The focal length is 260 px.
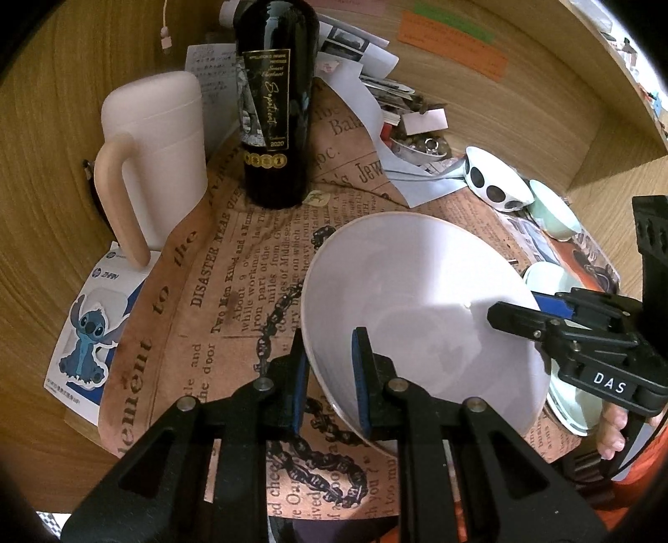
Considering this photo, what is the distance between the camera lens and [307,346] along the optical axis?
100 mm

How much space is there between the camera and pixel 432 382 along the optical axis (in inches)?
5.66

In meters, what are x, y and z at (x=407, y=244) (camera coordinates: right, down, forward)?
(0.051, -0.017, 0.172)

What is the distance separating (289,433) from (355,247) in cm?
11.0

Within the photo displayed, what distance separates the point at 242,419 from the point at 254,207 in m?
0.234

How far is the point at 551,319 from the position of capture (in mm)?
108

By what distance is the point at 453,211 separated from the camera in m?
0.311

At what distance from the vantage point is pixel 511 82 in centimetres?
28.8

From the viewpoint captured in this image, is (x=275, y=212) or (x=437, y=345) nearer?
(x=437, y=345)

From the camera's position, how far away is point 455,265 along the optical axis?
6.94 inches

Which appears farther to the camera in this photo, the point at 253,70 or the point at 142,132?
the point at 253,70

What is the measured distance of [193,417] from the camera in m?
0.059

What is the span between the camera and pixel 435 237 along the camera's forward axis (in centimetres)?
17.2

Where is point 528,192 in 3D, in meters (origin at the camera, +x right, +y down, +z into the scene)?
(0.344, -0.134, 0.342)

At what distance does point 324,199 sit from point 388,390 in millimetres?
220

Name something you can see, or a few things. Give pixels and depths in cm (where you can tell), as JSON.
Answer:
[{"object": "white bowl", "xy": [418, 301], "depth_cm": 18.0}, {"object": "cream mug", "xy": [163, 146], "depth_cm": 12.9}, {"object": "brown newspaper-print mat", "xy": [234, 272], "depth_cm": 20.1}, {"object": "dark glass wine bottle", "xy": [276, 105]}]

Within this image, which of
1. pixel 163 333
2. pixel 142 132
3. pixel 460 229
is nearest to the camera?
pixel 142 132

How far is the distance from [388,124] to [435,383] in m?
0.312
